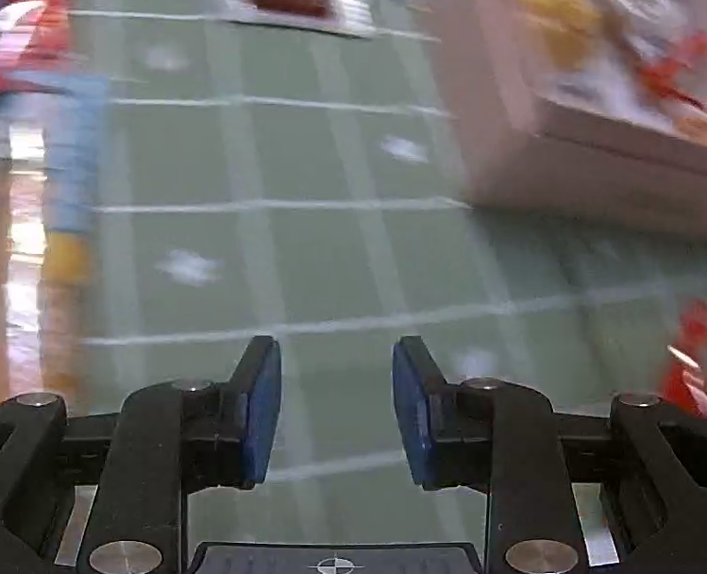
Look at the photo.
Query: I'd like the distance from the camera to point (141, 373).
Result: I'd say 21.4 centimetres.
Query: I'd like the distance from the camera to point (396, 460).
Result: I'd say 23.2 centimetres.
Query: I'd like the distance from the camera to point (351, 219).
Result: I'd say 27.0 centimetres.
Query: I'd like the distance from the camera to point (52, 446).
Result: I'd say 8.5 centimetres.
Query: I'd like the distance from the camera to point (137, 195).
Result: I'd say 24.1 centimetres.
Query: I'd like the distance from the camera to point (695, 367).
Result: I'd say 29.2 centimetres.
